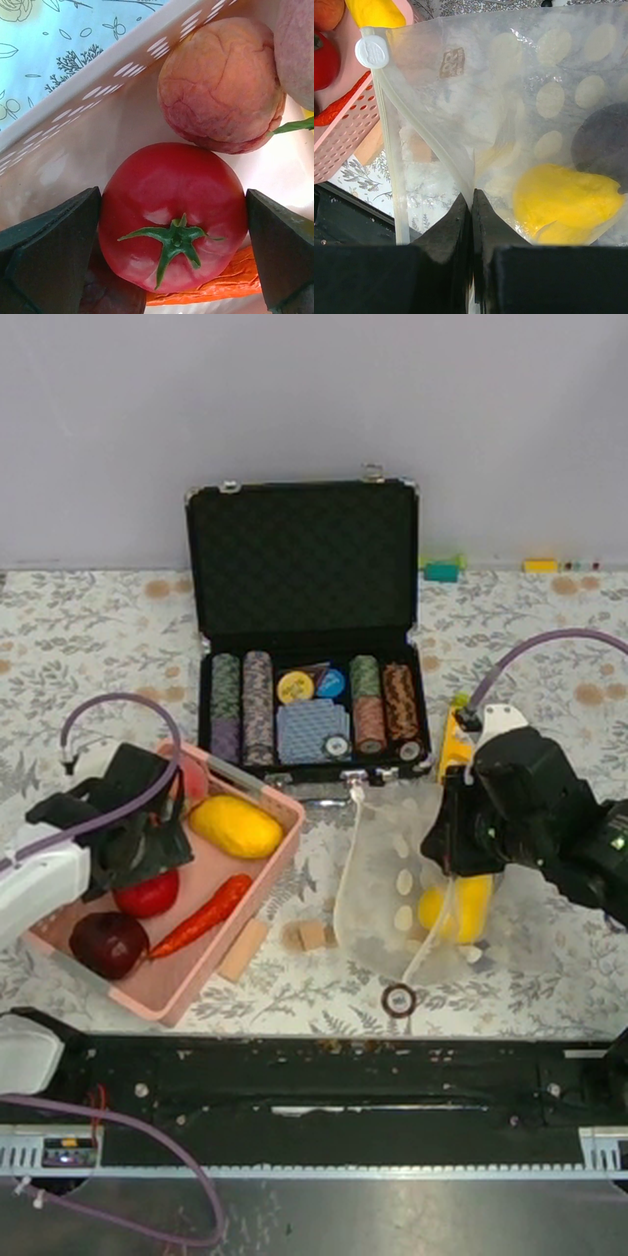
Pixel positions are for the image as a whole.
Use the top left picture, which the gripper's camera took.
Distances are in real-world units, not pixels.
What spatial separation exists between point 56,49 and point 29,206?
0.106m

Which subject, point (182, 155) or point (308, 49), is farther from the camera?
point (182, 155)

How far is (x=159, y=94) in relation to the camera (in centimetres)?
12.8

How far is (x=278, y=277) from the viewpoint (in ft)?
0.312

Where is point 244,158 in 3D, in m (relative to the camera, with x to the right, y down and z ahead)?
(0.058, 0.001, 0.183)

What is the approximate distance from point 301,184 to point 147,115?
116 mm

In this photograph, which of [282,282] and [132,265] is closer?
[282,282]

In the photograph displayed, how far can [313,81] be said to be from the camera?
0.099 m

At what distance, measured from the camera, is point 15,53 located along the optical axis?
0.170m

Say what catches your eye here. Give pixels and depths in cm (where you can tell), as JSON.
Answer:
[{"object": "wrinkly fruit", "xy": [220, 86], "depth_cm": 11.0}, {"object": "orange-red pepper", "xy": [205, 290]}, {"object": "pink basket", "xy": [61, 164], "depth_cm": 18.9}, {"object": "red tomato", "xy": [172, 223], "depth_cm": 11.8}]

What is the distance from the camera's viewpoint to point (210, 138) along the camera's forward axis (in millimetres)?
125

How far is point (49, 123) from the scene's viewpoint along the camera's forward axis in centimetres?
11.1

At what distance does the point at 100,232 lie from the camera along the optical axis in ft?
0.451

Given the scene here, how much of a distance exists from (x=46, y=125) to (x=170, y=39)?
0.060m

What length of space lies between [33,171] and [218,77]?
14.0 centimetres

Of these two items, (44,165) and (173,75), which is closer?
(173,75)

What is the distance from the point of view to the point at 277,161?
7.20 inches

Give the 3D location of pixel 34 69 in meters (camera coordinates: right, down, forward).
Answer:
(-0.072, -0.052, 0.172)
